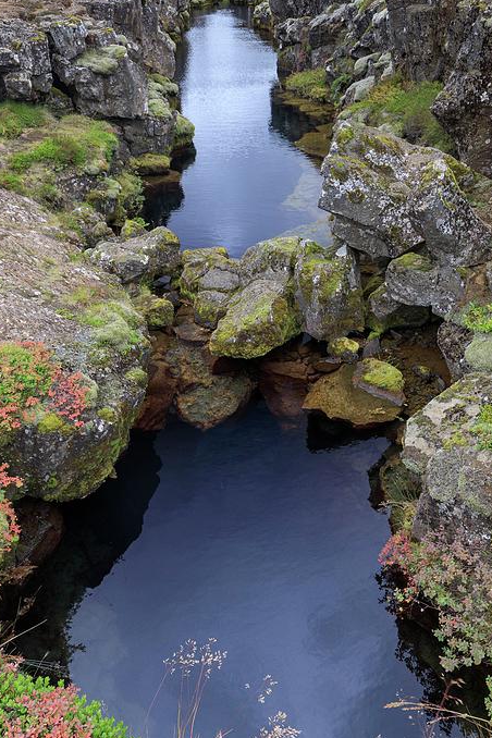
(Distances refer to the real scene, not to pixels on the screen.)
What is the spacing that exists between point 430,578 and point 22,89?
37.9 metres

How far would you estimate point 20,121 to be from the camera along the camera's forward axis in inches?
1436

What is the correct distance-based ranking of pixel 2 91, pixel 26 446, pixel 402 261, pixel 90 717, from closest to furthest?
pixel 90 717
pixel 26 446
pixel 402 261
pixel 2 91

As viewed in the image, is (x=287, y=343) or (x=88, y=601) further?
(x=287, y=343)

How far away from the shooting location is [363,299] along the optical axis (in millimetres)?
24930

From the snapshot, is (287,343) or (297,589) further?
(287,343)

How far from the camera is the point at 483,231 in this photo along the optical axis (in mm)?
21257

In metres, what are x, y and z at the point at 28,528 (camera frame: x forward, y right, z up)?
(17.53, -6.84, -5.04)

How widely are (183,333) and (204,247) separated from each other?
32.4 feet

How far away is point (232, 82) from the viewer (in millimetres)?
66888

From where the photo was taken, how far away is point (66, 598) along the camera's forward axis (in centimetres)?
1688

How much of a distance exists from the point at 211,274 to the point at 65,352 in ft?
37.4

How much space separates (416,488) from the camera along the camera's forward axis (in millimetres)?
18457

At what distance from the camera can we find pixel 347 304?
24415 mm

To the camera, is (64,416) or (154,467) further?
(154,467)

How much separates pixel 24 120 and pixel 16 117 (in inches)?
19.8

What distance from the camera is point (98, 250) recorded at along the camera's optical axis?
93.1 feet

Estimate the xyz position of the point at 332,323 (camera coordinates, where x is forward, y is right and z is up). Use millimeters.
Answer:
(24214, 3814, 1973)

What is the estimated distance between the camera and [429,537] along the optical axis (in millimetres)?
14624

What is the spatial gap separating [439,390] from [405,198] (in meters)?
8.09

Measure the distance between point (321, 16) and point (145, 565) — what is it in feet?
212

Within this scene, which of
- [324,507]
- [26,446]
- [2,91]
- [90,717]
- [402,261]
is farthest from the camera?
[2,91]

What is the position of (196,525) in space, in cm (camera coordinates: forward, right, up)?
(1897, -169, -538)
